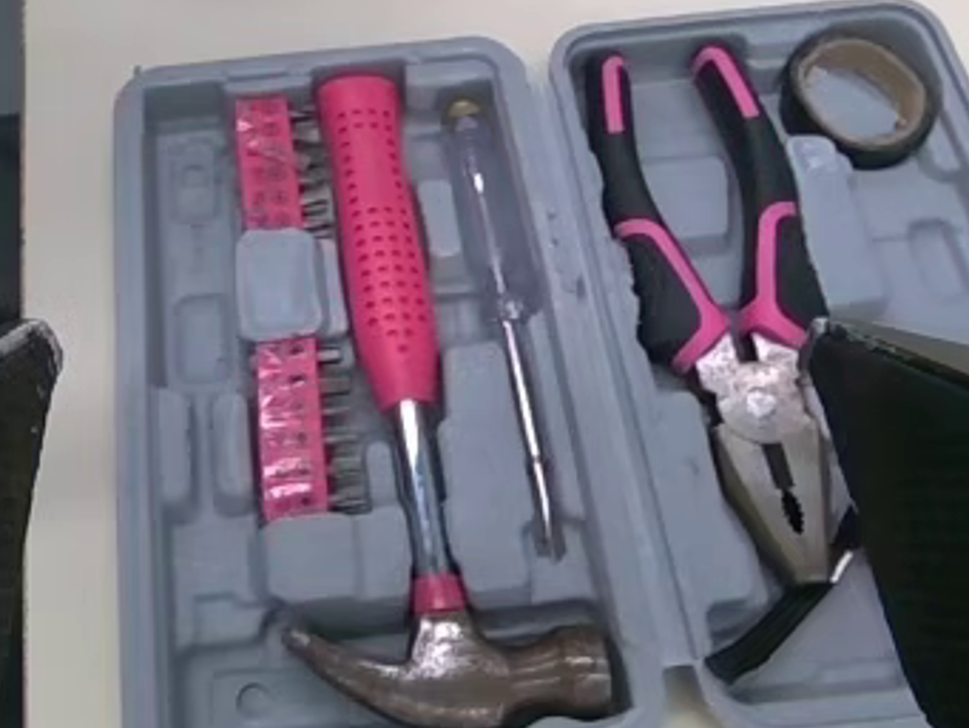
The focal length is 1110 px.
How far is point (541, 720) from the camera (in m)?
0.243
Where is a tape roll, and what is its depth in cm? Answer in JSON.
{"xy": [851, 89], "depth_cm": 32.4}
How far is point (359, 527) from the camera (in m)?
0.264
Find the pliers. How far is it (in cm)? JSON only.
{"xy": [737, 359], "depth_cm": 28.2}
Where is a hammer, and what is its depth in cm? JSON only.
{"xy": [458, 681], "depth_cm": 24.6}
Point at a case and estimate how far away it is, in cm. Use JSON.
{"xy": [933, 245], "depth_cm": 29.9}
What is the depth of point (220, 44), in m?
0.356
